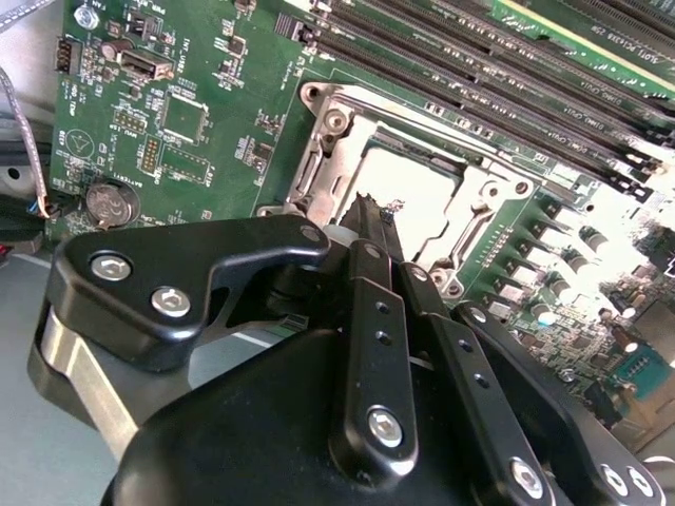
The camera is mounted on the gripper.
What is the distance between the camera and the surface at (591, 443) (cm)?
=> approximately 8.6 cm
Which is farther from the spot the photo was taken from, the surface at (482, 490) or the surface at (381, 79)?
=> the surface at (381, 79)
quick q: the surface at (345, 415) under 4.6 cm from the cam?
=> no
Taking depth into account, what's the distance between the surface at (525, 448) and the surface at (482, 490) (cm)?
=> approximately 1.2 cm
How far into the scene is the surface at (452, 118), counting from the camera (cm)?
=> approximately 16.2 cm
